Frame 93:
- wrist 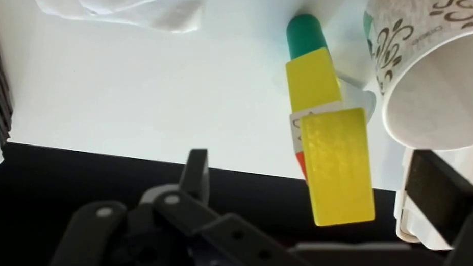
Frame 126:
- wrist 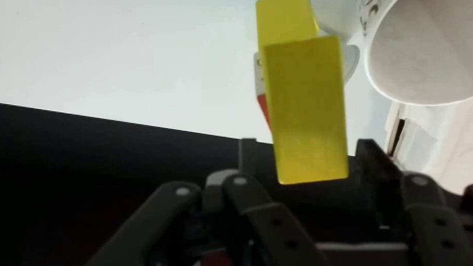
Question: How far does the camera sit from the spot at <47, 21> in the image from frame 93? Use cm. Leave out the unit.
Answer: 30.1

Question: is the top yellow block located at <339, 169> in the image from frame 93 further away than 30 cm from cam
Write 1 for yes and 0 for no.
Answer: 0

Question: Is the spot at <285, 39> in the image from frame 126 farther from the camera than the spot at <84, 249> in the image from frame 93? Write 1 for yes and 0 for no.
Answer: 1

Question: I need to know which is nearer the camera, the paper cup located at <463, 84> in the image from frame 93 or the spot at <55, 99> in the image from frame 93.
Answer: paper cup located at <463, 84> in the image from frame 93

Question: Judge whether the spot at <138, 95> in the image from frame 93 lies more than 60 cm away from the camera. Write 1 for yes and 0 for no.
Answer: 0

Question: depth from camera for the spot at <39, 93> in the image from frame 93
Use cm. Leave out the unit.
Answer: 35.3

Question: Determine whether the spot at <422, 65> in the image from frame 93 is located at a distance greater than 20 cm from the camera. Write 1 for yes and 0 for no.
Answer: 1

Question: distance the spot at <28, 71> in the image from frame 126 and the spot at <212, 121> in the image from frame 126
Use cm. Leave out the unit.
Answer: 17.3

